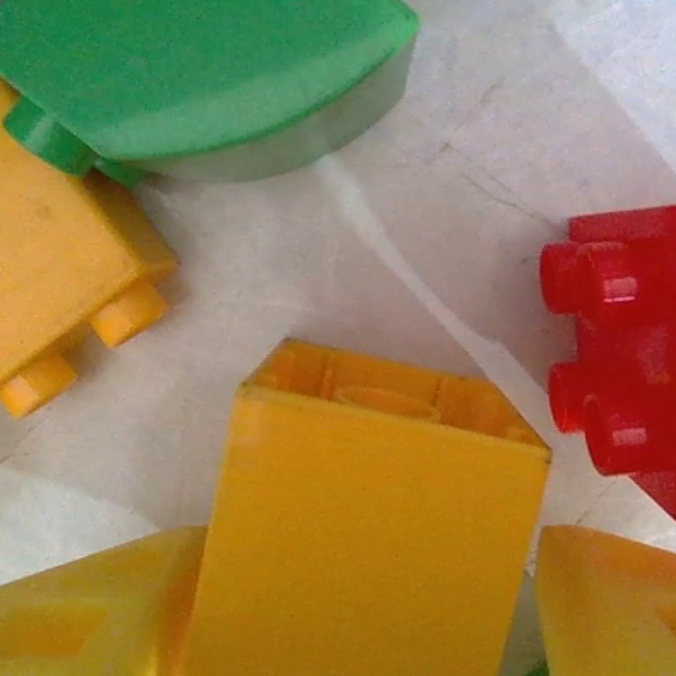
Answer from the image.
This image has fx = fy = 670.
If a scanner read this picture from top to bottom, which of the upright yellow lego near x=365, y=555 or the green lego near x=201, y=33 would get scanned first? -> the green lego
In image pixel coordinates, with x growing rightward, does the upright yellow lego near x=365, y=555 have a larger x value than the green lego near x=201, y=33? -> yes
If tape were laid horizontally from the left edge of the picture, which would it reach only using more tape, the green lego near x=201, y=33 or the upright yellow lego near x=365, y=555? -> the upright yellow lego
